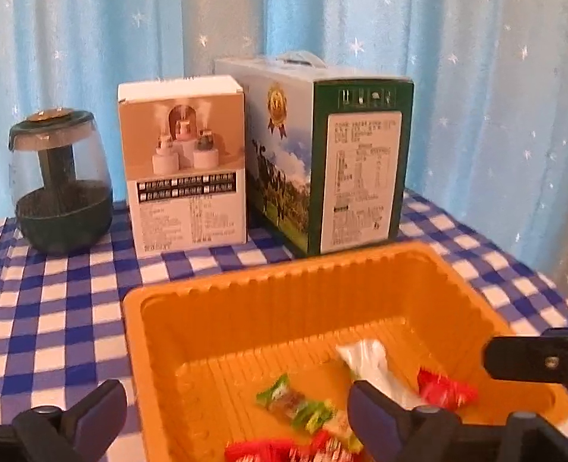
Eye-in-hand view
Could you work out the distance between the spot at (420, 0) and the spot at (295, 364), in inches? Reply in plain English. Straight-line distance, the spot at (420, 0) to the spot at (295, 364): 28.0 inches.
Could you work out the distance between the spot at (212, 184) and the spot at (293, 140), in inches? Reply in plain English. Straight-line distance, the spot at (212, 184) to the spot at (293, 140): 4.1 inches.
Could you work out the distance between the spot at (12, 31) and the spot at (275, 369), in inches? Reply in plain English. Straight-line distance, the spot at (12, 31) to the spot at (275, 369): 27.0 inches.
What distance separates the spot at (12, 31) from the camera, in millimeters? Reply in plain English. The spot at (12, 31) lies at roughly 596 millimeters from the camera.
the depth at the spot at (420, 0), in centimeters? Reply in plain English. From the viewpoint of this photo, the spot at (420, 0) is 73.1 centimeters away.
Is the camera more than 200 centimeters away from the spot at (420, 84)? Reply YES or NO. NO
